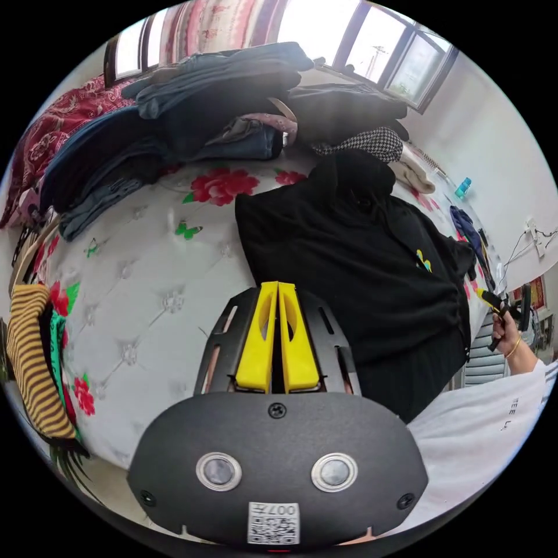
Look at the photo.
The distance between the lens and pixel (415,328) is 10.7 inches.
Relative to the camera, pixel (176,222) sits at a depth of 11.6 inches.
Measured from the camera, pixel (381,321) sits behind pixel (289,426) by 8.4 inches.
